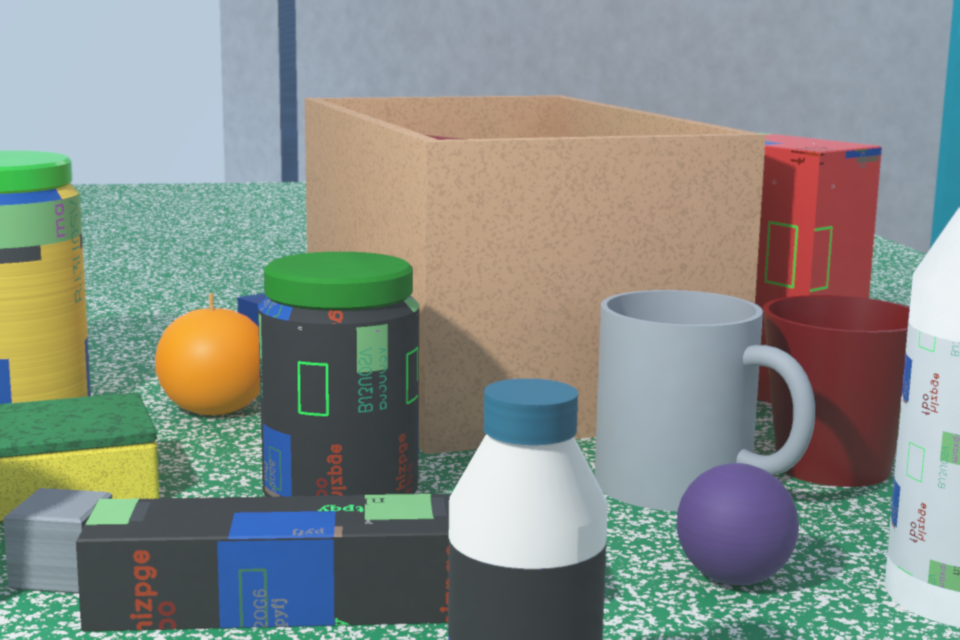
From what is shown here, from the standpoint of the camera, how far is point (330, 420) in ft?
2.047

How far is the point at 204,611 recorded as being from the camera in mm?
529

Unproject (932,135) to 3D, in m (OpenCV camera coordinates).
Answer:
(1.370, -0.559, 4.090)

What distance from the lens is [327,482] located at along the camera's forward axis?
0.631 metres

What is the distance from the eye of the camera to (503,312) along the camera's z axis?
0.734m

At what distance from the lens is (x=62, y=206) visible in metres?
0.747

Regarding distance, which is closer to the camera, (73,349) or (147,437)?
(147,437)

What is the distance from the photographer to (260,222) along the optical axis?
4.813ft

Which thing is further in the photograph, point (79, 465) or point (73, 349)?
point (73, 349)

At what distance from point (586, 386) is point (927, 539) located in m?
0.253

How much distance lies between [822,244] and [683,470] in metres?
0.215

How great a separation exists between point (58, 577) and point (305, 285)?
164 mm

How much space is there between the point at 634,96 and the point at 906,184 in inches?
40.87

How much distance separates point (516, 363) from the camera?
2.439ft

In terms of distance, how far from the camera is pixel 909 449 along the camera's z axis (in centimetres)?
55.0

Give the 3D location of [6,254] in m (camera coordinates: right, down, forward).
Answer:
(-0.256, -0.035, 0.729)

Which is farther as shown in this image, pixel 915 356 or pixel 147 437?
pixel 147 437
